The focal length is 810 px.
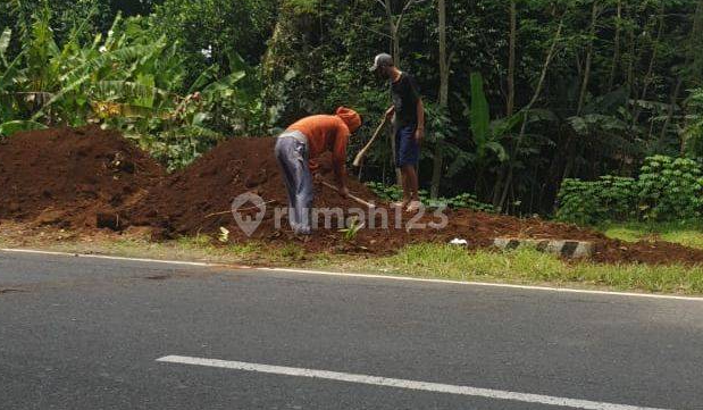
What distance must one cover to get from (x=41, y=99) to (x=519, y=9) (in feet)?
33.0

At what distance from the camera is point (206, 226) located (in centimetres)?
1099

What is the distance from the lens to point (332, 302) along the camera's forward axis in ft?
22.2

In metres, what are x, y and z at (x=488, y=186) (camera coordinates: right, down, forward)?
(3.23, -0.43, 19.03)

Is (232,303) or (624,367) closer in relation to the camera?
(624,367)

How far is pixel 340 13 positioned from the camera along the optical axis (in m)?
18.7

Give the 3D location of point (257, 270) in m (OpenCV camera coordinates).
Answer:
(-1.00, 0.70, 8.54)

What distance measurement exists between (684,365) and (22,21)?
15337 millimetres

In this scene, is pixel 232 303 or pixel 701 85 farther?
pixel 701 85

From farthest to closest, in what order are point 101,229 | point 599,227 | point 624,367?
point 599,227 > point 101,229 > point 624,367

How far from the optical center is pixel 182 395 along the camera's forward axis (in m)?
4.26

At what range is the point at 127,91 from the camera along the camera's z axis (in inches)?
627

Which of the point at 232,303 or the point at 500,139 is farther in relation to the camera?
the point at 500,139

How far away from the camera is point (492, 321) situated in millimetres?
6104

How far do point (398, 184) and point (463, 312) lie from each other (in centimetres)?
1110

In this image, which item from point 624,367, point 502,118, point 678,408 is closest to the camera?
point 678,408

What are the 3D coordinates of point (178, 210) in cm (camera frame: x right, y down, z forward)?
(-247, 8, 1153)

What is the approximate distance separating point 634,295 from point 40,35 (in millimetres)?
12686

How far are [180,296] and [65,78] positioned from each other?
10000mm

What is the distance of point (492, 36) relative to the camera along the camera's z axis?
1784cm

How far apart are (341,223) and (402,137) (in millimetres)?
1424

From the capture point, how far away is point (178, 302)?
6.69 metres

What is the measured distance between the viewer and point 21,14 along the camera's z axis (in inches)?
667
